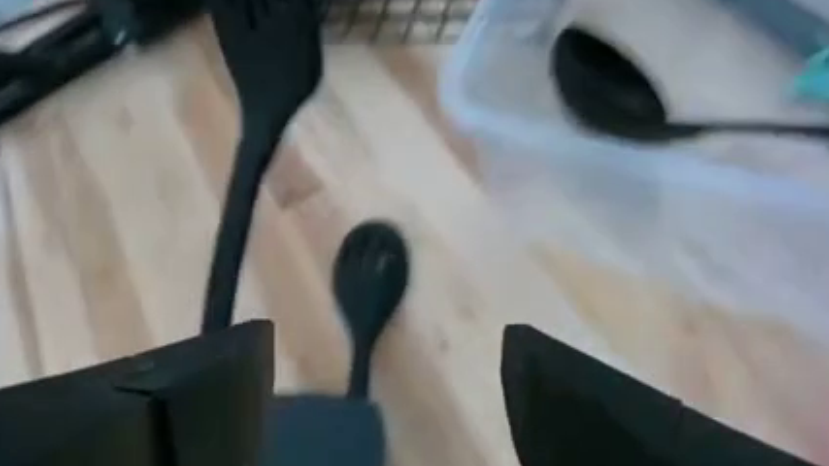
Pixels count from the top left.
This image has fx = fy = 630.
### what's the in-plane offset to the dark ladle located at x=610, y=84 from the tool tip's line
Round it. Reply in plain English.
Pointing the fingers straight at the dark ladle located at x=610, y=84 calls for a shift of 7 inches right and 0 inches up.

